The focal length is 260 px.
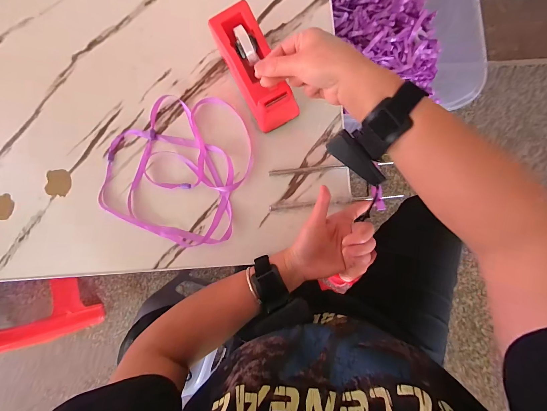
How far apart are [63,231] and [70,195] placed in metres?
0.062

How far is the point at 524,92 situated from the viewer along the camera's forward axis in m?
1.080

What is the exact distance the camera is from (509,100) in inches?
43.41

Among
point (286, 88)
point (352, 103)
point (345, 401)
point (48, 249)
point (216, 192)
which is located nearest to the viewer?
point (345, 401)

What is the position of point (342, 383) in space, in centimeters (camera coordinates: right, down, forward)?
(5.9, 15.0, 22.3)

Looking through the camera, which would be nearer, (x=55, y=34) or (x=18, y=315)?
(x=55, y=34)

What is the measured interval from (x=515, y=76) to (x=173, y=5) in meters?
1.364

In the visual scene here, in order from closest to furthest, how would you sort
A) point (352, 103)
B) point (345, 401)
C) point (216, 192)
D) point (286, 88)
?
point (345, 401) < point (352, 103) < point (286, 88) < point (216, 192)

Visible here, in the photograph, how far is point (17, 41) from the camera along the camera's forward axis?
460 mm

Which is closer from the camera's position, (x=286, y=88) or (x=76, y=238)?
(x=286, y=88)

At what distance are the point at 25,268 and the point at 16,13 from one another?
1.423 ft

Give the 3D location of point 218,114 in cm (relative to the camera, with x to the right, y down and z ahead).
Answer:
(-8.3, -13.7, 39.7)

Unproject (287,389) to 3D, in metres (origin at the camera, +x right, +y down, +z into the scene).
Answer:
(0.012, 0.154, 0.221)

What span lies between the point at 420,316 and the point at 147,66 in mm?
632

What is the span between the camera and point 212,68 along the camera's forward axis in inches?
16.11

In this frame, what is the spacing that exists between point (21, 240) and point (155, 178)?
0.789ft

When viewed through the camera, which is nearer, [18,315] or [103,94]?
[103,94]

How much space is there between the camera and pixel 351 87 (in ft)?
0.809

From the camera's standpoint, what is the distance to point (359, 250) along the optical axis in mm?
323

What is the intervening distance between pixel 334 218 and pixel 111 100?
0.389 metres

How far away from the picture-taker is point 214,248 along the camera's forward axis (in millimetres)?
386

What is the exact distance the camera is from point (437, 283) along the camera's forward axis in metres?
0.501

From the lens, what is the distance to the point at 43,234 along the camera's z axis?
428 millimetres
